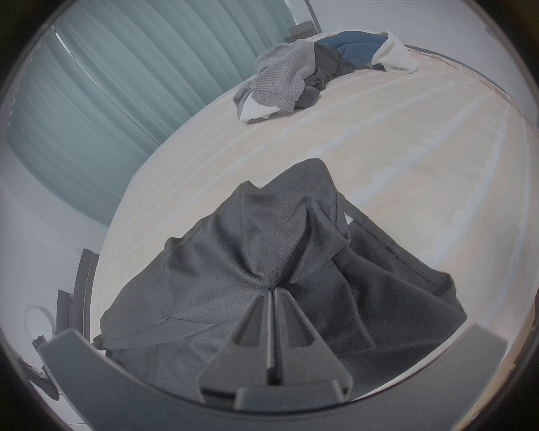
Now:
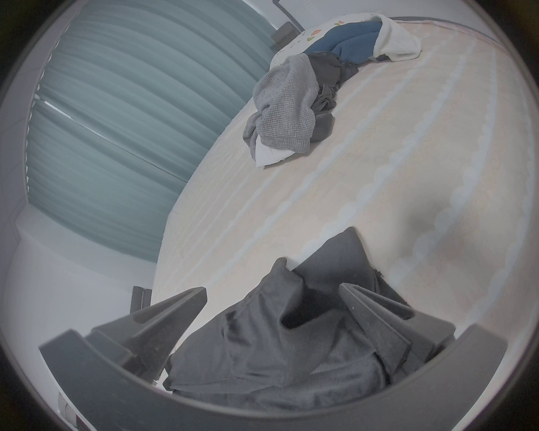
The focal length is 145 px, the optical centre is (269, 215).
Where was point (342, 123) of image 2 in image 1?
[326, 99]
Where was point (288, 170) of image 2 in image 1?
[269, 125]
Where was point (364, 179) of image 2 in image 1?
[335, 132]
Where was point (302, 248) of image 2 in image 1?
[268, 177]
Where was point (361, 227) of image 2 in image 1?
[326, 161]
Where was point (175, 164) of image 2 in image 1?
[154, 123]
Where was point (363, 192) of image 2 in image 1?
[332, 139]
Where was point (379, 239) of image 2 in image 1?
[341, 169]
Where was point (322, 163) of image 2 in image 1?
[301, 121]
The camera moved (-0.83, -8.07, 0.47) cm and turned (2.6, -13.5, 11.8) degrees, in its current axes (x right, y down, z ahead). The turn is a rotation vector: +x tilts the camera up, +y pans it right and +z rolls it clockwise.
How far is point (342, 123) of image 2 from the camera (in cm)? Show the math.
In image 1: (326, 99)
Lens distortion: too large to triangulate
Estimated depth ~ 19.6 cm
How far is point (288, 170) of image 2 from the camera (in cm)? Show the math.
In image 1: (269, 125)
Lens distortion: too large to triangulate
Estimated depth ~ 24.3 cm
